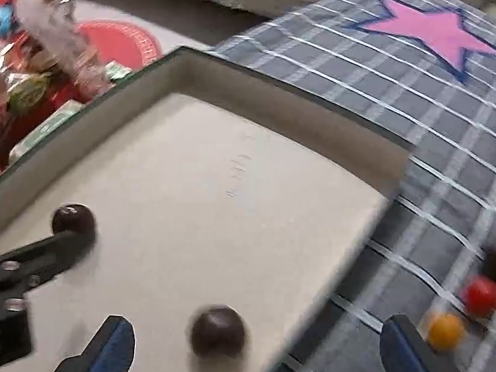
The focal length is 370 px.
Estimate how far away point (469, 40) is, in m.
0.37
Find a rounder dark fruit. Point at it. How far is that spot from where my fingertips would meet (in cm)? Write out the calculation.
Where the fingertips would meet: at (259, 326), depth ≈ 12.9 cm
Rounder dark fruit: at (216, 332), depth ≈ 16.2 cm
Ahead = object depth - fingertip depth = 16.2 - 12.9 = 3.3 cm
Right of the fingertips ≈ -1.9 cm
Down from the fingertips ≈ 1.2 cm
Distance = sqrt(ahead^2 + right^2 + down^2) = sqrt(3.3^2 + (-1.9)^2 + 1.2^2) = 4.0 cm
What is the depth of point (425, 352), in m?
0.09
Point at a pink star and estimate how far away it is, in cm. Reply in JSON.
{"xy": [439, 29], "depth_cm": 38.4}
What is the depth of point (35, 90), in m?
0.50
